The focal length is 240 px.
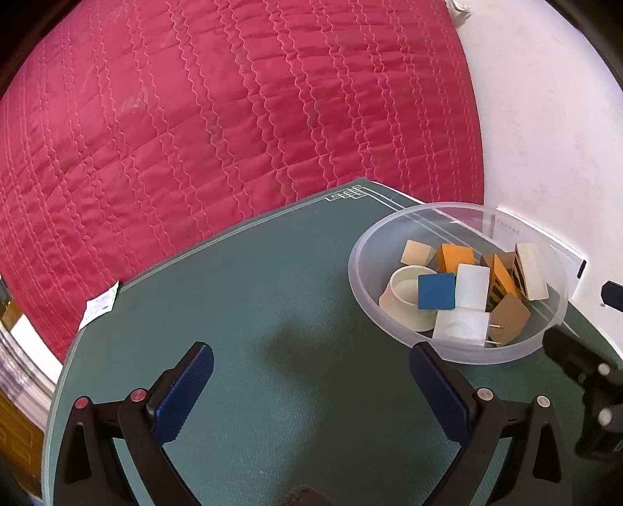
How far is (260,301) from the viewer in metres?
0.275

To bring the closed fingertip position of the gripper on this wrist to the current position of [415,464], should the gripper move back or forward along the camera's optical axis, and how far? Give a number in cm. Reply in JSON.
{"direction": "back", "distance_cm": 2.5}

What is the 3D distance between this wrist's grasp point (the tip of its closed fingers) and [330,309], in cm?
10.8

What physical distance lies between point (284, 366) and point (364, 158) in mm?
492

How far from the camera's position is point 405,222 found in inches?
10.92

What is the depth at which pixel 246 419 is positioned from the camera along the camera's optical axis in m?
0.162

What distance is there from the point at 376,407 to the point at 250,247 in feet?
1.042

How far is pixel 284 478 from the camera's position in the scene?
0.117 m

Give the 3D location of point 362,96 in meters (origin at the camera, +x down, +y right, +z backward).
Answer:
(-0.403, 0.112, -0.429)

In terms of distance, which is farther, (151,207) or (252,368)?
(151,207)

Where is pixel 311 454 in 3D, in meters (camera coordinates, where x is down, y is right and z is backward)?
(0.124, -0.001, -0.130)

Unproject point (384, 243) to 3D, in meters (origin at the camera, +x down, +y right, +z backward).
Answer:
(-0.034, 0.081, -0.264)

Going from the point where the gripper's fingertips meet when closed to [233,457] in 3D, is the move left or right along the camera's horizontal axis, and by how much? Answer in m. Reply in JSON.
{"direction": "left", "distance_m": 0.061}

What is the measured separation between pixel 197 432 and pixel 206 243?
391 millimetres

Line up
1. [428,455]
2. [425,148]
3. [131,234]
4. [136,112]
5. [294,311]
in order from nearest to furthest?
[428,455], [294,311], [136,112], [131,234], [425,148]

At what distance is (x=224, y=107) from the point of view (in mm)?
367

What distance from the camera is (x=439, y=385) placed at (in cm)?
7.6

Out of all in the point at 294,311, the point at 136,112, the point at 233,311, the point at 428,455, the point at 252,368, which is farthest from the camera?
the point at 136,112

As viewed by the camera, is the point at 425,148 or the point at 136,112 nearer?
the point at 136,112

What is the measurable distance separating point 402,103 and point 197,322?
636mm

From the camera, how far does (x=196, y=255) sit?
1.428ft

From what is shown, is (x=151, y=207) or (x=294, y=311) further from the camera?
(x=151, y=207)

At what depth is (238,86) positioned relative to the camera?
35.1 cm

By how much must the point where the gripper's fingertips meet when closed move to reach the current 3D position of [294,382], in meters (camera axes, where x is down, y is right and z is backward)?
(0.055, -0.015, -0.051)

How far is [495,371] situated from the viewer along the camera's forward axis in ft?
0.436

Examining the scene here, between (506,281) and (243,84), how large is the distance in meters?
0.525

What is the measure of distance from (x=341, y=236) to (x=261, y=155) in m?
0.262
